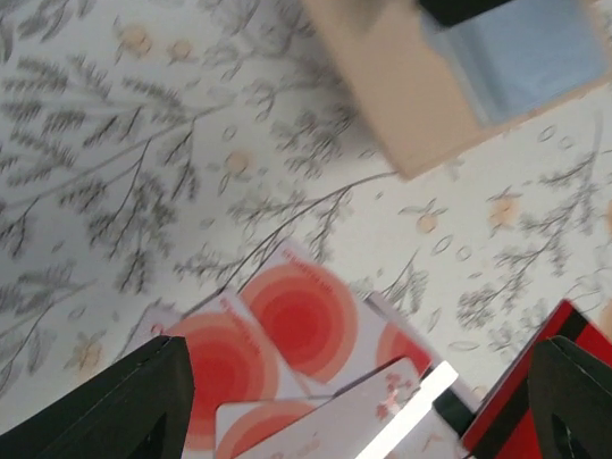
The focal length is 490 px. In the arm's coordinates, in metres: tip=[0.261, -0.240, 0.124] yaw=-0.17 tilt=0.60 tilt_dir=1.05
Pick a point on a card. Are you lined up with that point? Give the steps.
Card: at (336, 341)
Going straight down, the gripper lands at: (302, 300)
Gap right in the image ≈ 0.014 m
Gap up in the image ≈ -0.018 m
Image right, in the arm's axes = (cos(yaw), sin(yaw)) = (cos(-0.17), sin(-0.17)) = (0.986, -0.169)
Image up, in the arm's axes = (-sin(yaw), cos(yaw)) = (0.169, 0.986)
Move = gap right × image right + gap up × image up = 0.014 × (0.986, -0.169) + (-0.018) × (0.169, 0.986) = (0.011, -0.020) m
Goal = tip + move = (0.261, -0.240) + (0.011, -0.020) = (0.272, -0.260) m
Length of the move = √(0.011² + (-0.020)²) = 0.023 m
Lined up (within 0.02 m)? 0.023 ≥ 0.02, so no
